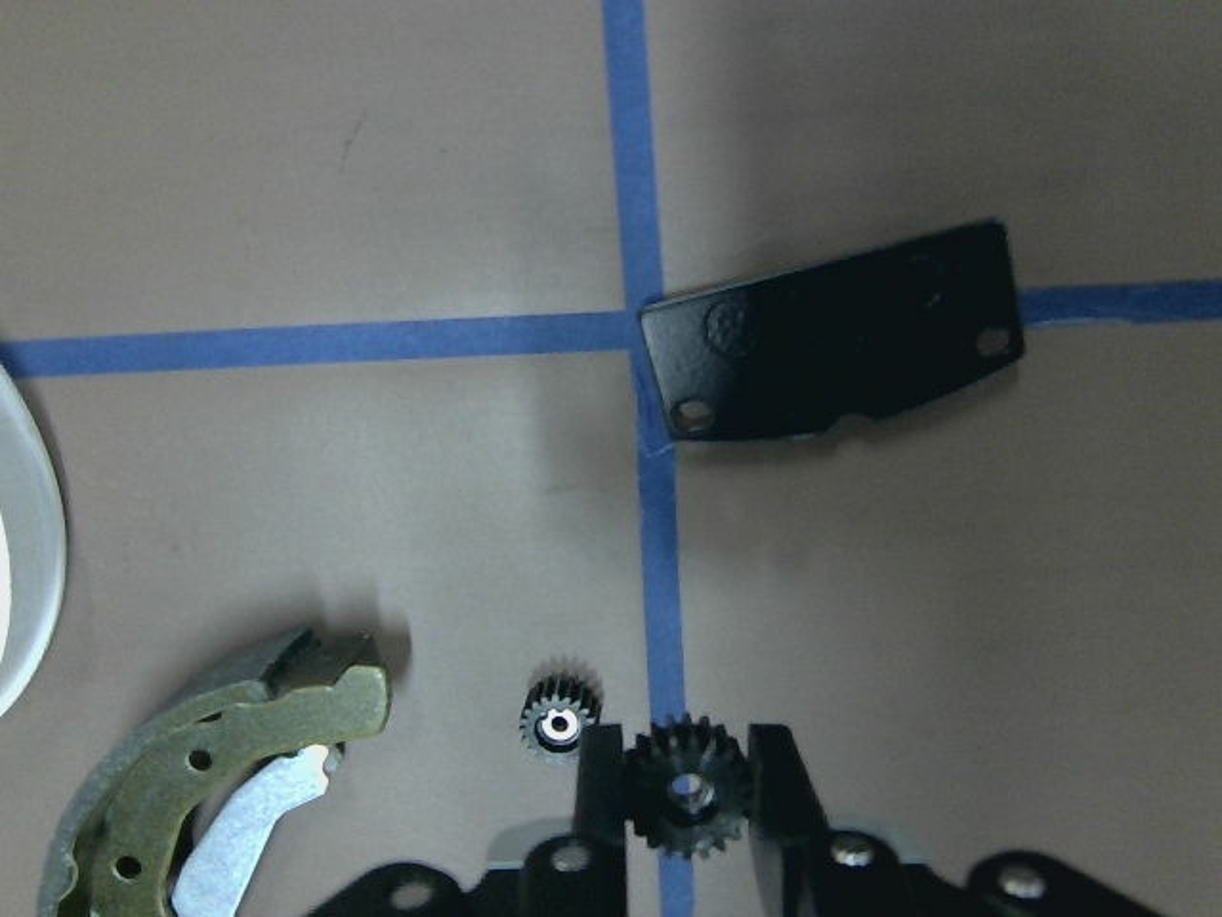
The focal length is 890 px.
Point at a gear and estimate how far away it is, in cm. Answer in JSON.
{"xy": [690, 774], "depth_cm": 14.8}
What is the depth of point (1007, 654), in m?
0.240
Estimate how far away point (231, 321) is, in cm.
22.9
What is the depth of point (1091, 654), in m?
0.239
